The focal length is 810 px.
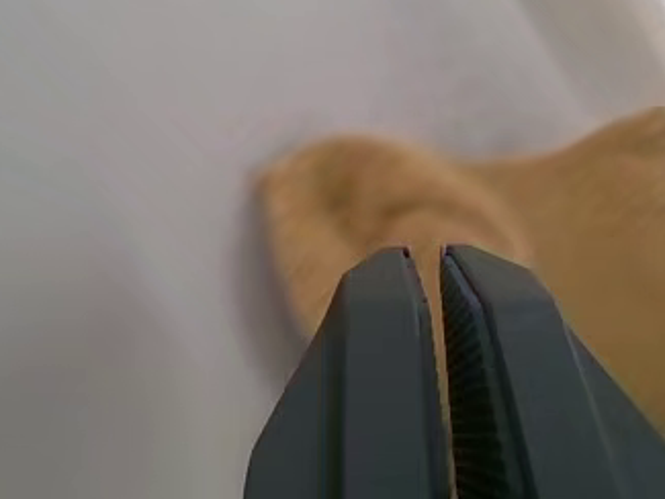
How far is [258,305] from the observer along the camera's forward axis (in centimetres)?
13.2

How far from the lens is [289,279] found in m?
0.140

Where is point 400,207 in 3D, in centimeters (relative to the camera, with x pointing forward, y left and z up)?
(15.2, -1.3, 0.8)

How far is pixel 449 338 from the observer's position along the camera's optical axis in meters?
0.088

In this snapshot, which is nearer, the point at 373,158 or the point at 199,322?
the point at 199,322

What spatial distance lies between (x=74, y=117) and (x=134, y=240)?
2.2 centimetres

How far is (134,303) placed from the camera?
4.57 inches

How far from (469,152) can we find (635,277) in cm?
6.1

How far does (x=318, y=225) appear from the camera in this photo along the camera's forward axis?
0.146m

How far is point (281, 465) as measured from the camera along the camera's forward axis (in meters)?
0.063

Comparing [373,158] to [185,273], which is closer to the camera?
[185,273]

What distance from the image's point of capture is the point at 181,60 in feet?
0.489

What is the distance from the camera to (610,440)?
0.065 metres

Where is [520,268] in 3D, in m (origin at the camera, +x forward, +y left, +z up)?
(0.086, -0.020, -0.002)

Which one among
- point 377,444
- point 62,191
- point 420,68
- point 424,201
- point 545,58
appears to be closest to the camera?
point 377,444

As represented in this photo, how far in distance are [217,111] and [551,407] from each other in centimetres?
10.0

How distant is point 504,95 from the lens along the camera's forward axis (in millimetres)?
255

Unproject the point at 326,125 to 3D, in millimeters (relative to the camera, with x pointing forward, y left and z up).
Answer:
(174, 1, 27)

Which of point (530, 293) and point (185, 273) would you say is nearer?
point (530, 293)

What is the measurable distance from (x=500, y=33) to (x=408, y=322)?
0.233 meters

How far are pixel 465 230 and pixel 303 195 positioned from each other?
0.110 ft

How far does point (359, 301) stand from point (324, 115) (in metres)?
0.104

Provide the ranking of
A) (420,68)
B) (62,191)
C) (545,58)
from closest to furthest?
1. (62,191)
2. (420,68)
3. (545,58)
